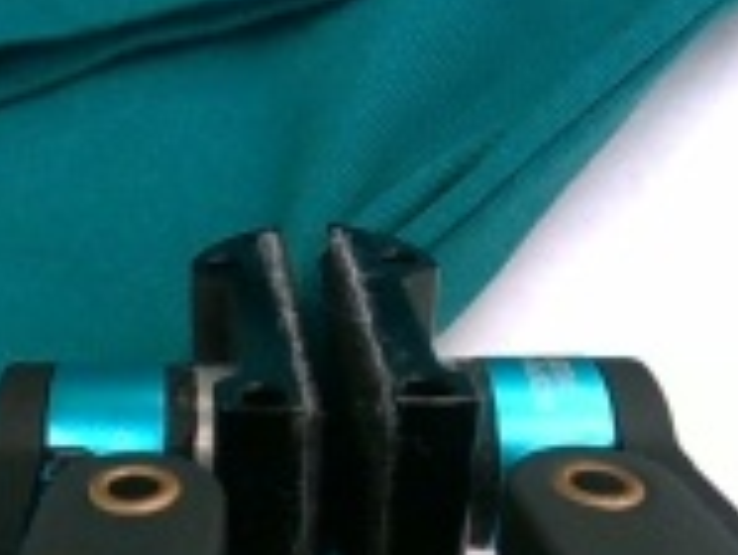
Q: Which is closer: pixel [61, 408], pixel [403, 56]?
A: pixel [61, 408]
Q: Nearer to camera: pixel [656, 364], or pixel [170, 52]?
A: pixel [656, 364]
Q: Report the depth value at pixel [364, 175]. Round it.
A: ~16 centimeters
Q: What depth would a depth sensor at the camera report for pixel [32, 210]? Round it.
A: ~17 centimeters
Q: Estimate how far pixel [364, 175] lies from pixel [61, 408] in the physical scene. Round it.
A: ~8 centimeters
